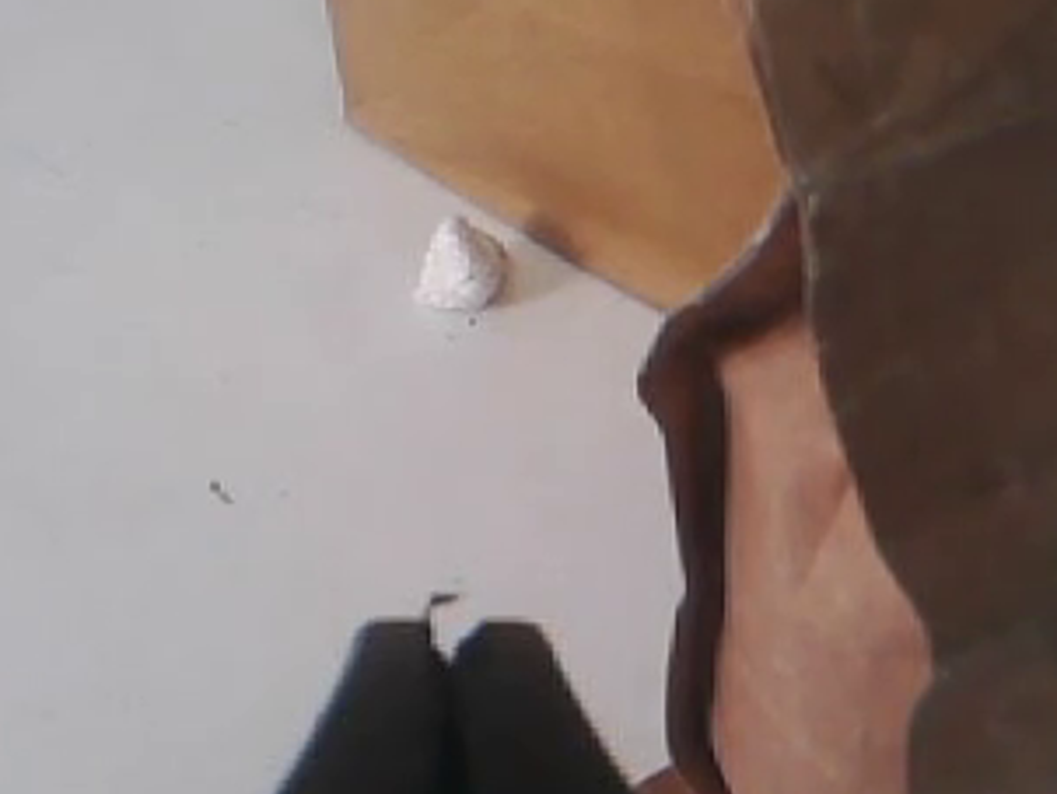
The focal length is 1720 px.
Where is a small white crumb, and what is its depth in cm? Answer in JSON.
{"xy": [460, 267], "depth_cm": 35.0}
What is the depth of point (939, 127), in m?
0.14
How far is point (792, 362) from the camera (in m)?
0.16
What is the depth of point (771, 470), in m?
0.17
